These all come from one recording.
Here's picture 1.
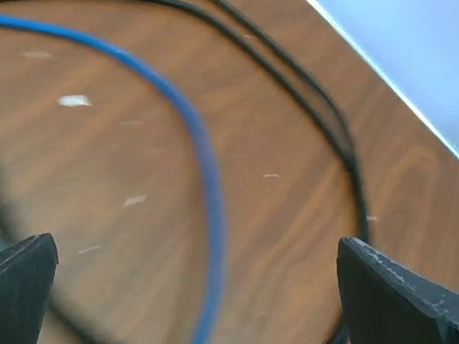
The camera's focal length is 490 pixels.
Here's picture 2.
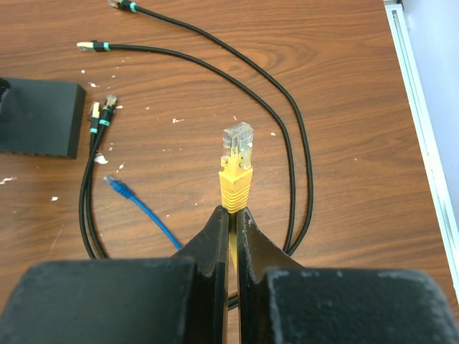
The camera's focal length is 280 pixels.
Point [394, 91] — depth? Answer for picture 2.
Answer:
0.426 m
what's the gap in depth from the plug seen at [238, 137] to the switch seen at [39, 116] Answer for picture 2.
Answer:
0.255 m
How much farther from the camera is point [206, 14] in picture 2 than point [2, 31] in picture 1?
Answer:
0.116 m
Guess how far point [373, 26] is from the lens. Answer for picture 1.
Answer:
0.536 m
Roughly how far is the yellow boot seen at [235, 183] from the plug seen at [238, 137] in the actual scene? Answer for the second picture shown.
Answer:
0.021 m
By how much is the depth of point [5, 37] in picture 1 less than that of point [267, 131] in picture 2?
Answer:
0.094 m
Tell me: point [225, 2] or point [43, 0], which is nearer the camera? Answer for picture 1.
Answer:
Point [43, 0]
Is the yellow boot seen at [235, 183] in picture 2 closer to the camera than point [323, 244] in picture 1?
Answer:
Yep
